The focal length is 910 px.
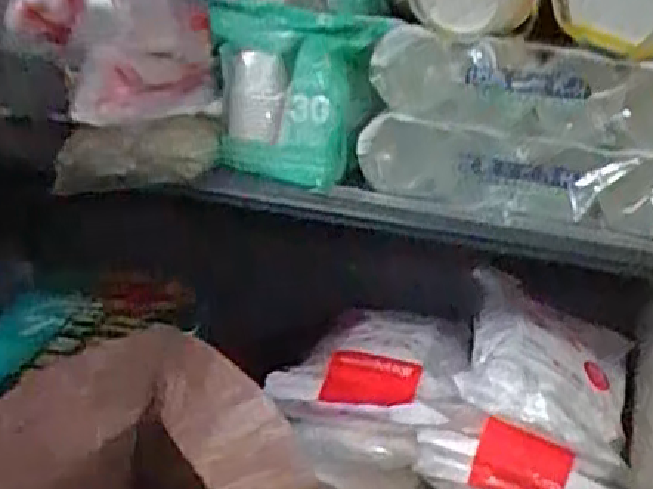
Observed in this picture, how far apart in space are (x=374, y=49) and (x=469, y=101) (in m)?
0.100

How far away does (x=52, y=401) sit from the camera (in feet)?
2.405

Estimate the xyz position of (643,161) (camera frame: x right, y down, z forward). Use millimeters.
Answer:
(264, -69, 749)

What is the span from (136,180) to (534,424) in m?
0.417

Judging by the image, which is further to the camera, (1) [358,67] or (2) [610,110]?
(1) [358,67]

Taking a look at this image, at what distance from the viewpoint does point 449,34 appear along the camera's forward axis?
77.8 cm

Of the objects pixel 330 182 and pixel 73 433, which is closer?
pixel 73 433

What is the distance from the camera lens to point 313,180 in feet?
2.656

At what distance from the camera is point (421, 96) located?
2.572 feet

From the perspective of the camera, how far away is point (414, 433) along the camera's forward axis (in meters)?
0.862

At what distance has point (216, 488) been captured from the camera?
0.690 metres

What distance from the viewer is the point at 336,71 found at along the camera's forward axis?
793 mm

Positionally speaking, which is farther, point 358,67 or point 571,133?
point 358,67

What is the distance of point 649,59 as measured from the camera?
0.738m

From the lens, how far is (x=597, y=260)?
2.584 ft

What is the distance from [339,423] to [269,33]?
371 mm

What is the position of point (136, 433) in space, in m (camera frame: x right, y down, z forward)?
(-0.155, 0.155, 0.749)

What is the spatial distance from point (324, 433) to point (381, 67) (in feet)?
1.157

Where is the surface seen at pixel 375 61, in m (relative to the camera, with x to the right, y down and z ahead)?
(0.044, -0.161, 0.799)

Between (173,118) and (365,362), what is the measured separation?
299 mm

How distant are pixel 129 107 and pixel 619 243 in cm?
45.7
